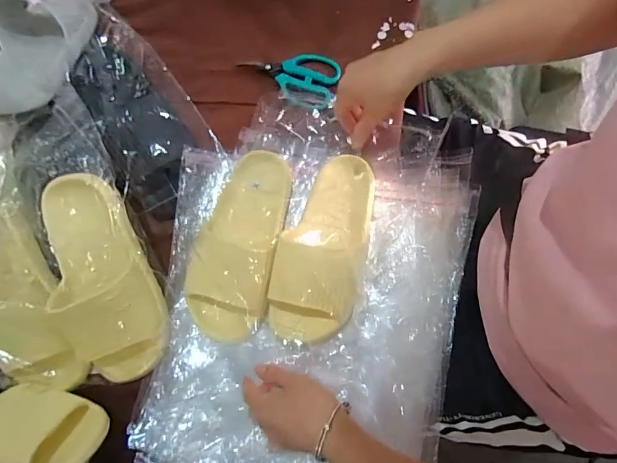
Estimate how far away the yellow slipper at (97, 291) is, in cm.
44.4
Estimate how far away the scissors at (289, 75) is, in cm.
54.2
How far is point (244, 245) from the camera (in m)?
0.436
